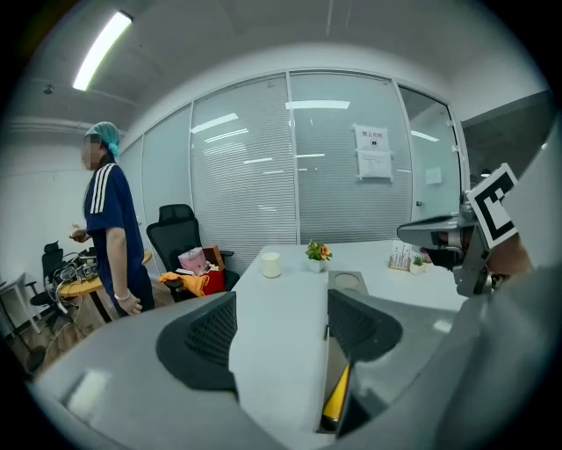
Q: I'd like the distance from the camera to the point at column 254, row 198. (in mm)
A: About 1112 millimetres.
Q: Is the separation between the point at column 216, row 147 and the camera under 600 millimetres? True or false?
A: False.
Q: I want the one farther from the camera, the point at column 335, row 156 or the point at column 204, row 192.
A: The point at column 204, row 192.
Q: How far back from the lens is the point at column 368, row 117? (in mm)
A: About 821 millimetres.
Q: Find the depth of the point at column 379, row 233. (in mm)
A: About 1026 millimetres.
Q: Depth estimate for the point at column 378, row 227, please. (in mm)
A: About 1017 millimetres.
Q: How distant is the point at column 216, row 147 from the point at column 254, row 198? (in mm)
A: About 628 millimetres.
